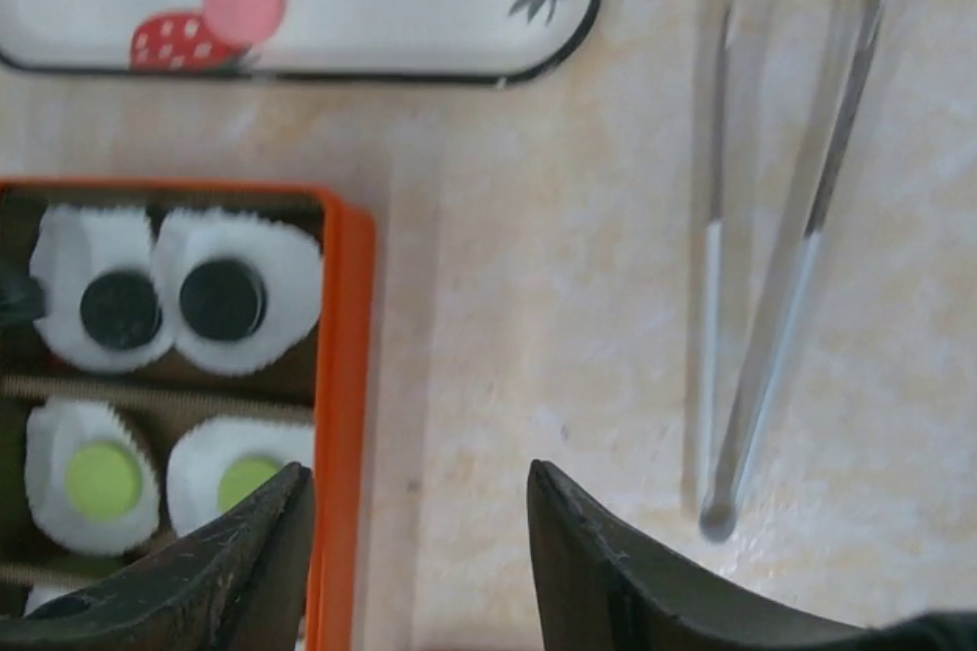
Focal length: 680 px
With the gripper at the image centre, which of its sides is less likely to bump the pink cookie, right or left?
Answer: Right
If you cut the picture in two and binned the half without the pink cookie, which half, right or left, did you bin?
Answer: Right
